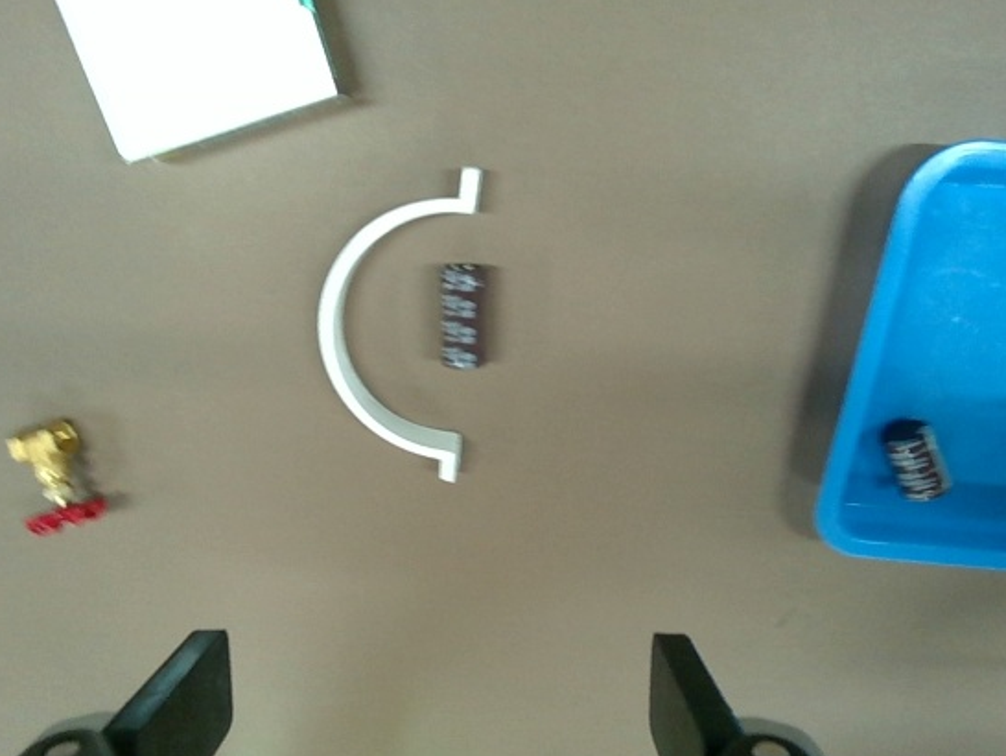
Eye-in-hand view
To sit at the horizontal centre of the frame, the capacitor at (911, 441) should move left.
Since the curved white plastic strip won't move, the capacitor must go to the left in the image to meet it.
